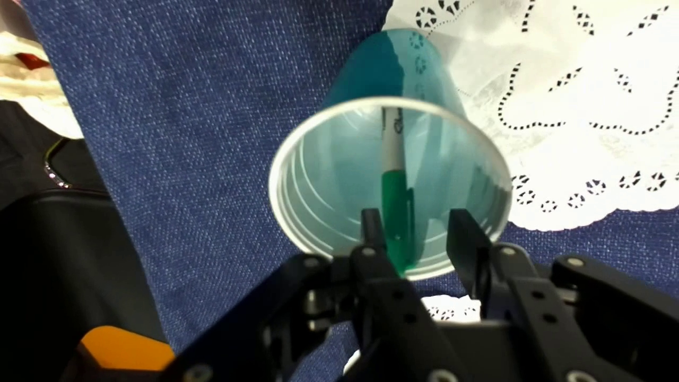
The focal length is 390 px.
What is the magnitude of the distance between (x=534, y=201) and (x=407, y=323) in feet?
0.77

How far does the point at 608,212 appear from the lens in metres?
0.28

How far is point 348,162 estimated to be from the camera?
215mm

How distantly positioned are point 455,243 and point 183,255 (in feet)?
0.94

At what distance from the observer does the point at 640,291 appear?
106 millimetres

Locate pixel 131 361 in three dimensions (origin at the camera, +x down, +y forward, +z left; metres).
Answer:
(0.789, 1.815, 0.984)

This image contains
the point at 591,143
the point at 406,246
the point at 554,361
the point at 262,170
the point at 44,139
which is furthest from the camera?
the point at 44,139

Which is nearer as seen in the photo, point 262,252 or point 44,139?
point 262,252

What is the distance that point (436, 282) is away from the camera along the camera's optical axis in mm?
345

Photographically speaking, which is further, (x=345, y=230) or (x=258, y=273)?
(x=258, y=273)

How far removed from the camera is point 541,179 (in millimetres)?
274

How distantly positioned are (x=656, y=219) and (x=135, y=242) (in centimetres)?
42.6

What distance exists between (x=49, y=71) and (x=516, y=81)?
490mm

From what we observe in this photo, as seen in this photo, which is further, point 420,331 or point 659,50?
point 659,50

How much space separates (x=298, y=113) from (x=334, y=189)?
8.8 centimetres

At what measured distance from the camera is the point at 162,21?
248 millimetres

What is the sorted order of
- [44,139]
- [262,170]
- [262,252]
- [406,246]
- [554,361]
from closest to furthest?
[554,361] < [406,246] < [262,170] < [262,252] < [44,139]

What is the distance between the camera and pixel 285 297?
0.336 feet

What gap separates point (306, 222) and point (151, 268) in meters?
0.26

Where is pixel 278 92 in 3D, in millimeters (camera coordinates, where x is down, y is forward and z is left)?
(-68, 264, 44)

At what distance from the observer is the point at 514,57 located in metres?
0.23

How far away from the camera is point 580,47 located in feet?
0.74

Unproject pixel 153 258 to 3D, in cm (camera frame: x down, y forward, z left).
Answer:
(6.3, 36.8, 17.9)
